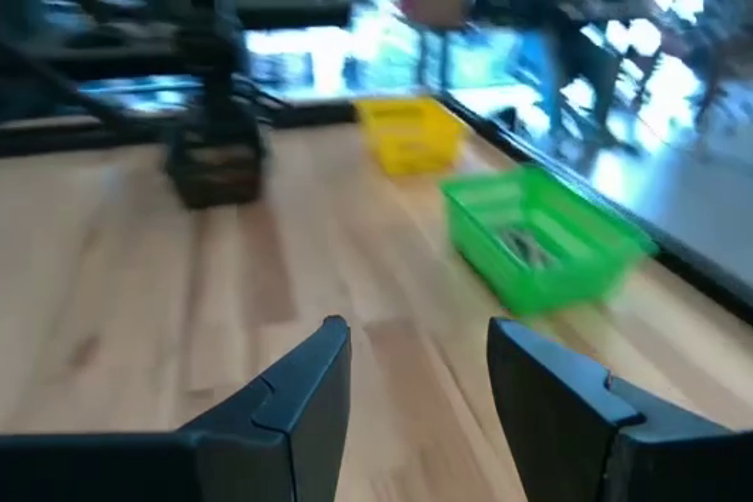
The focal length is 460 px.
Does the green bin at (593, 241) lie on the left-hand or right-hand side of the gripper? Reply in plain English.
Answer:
It's right for the green bin at (593, 241).
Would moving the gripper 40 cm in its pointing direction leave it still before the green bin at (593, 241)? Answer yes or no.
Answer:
No
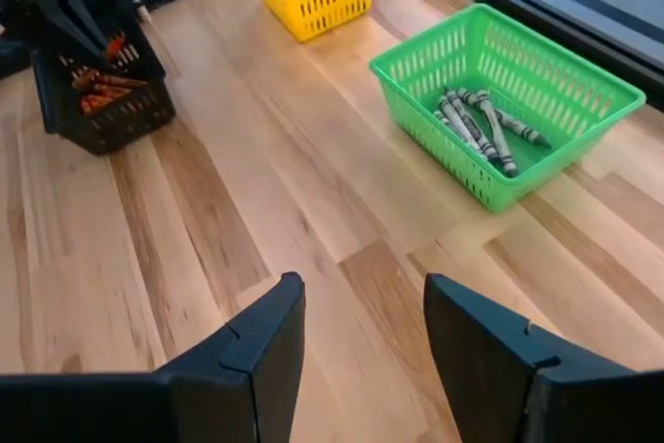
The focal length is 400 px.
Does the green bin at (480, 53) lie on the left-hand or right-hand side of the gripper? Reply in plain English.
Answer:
It's right for the green bin at (480, 53).
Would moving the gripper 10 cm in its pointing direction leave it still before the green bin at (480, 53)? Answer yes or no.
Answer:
Yes
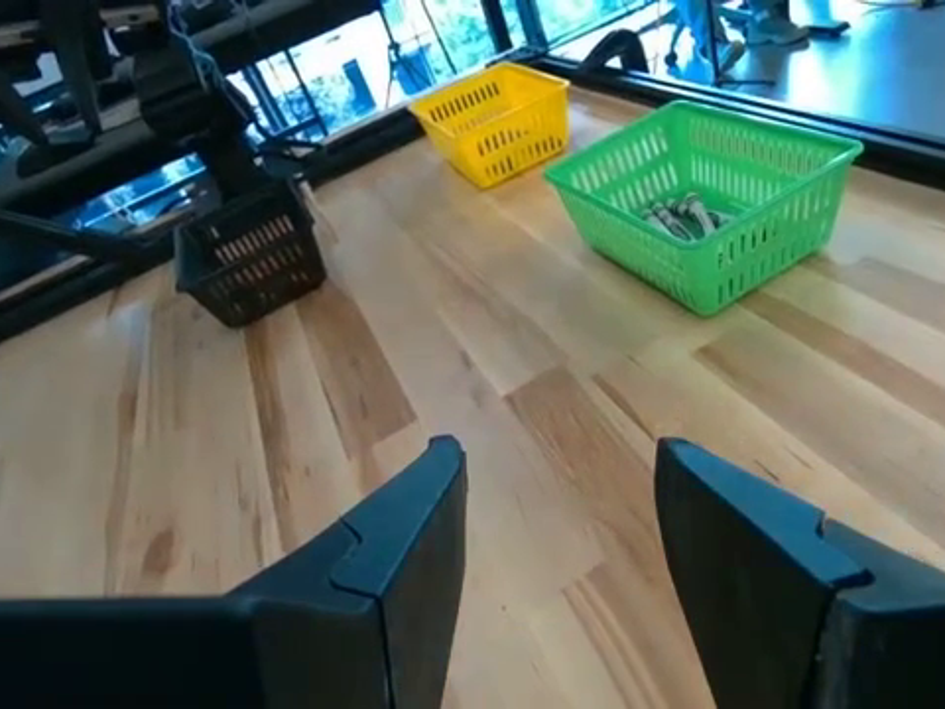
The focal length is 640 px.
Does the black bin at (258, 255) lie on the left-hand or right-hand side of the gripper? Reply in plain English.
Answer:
It's left for the black bin at (258, 255).
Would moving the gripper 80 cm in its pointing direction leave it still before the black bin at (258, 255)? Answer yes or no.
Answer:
No
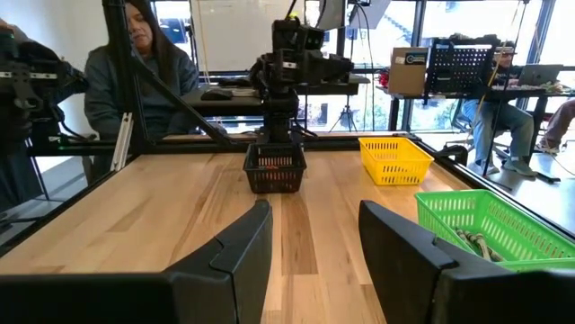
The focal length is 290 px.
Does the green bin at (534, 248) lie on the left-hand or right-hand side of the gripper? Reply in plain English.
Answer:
It's right for the green bin at (534, 248).
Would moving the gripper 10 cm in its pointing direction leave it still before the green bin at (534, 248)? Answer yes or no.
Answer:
Yes
